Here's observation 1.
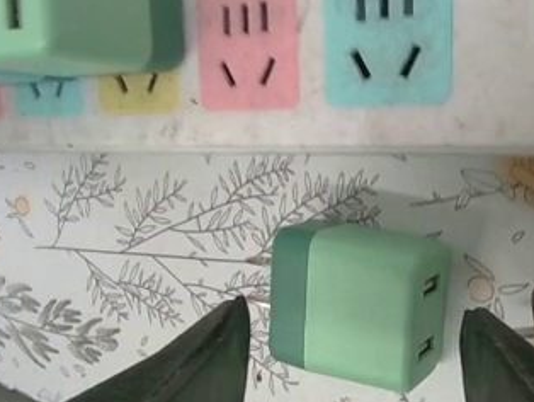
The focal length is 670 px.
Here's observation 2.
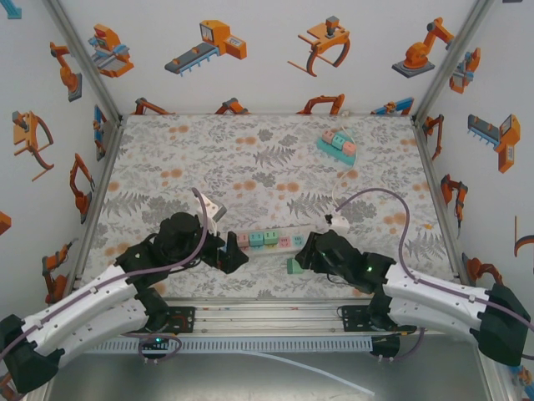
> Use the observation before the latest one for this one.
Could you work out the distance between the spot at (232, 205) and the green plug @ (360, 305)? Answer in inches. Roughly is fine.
Roughly 3 inches
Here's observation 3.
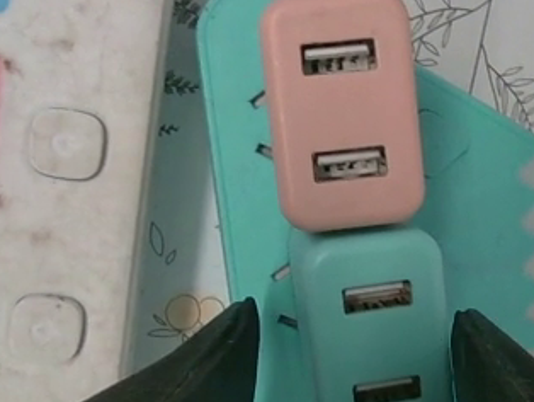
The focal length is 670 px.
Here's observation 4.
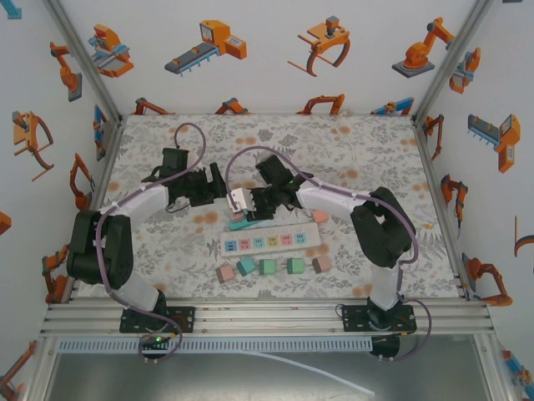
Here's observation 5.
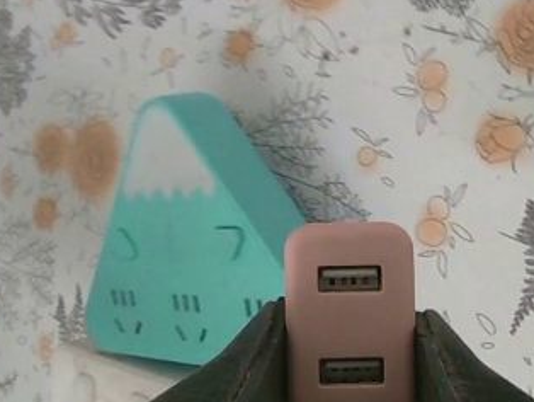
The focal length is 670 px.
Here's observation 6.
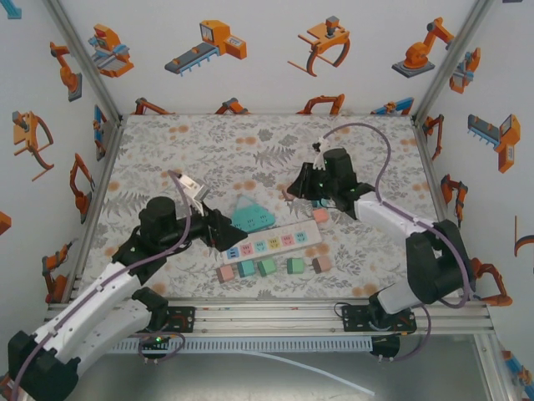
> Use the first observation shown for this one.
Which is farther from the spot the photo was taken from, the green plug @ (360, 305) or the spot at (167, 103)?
The spot at (167, 103)
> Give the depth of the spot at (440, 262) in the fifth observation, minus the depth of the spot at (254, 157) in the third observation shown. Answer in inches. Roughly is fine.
4 inches
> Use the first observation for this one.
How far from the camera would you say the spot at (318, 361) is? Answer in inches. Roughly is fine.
Roughly 7 inches
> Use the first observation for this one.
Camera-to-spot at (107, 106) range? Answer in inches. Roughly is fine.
Roughly 9 inches
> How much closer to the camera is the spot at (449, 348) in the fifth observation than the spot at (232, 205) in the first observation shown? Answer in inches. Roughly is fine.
5 inches
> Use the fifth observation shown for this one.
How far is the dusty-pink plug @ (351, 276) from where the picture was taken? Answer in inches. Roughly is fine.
Roughly 5 inches
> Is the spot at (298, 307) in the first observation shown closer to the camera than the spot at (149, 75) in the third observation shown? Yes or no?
No
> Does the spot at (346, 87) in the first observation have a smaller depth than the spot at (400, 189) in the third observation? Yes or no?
No
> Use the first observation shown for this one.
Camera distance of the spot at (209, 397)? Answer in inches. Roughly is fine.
Roughly 4 inches
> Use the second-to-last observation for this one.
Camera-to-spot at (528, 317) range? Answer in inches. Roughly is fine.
Roughly 9 inches
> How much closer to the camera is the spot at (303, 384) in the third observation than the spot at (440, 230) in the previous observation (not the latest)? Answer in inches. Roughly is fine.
4 inches
